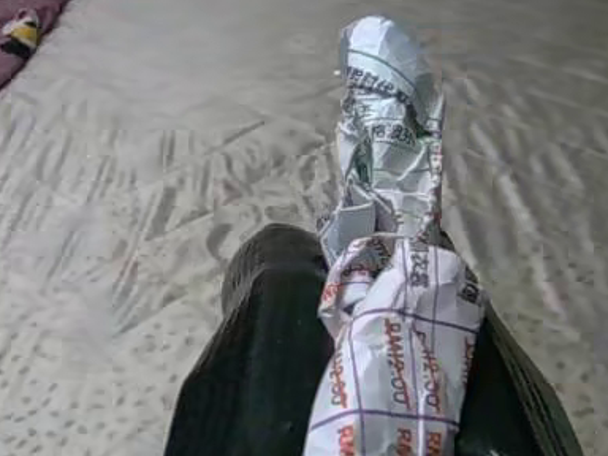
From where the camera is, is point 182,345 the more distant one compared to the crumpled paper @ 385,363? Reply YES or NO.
YES

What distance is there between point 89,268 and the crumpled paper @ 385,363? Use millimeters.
Estimated: 612 mm.

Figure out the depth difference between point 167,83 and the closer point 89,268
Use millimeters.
Roughly 293 mm.

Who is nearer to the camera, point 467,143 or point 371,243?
Pretty sure it's point 371,243.

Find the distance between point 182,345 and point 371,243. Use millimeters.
My estimate is 506 mm.

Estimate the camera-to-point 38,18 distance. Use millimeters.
Somewhere near 1072 mm.

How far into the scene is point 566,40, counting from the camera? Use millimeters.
Looks like 985 mm.

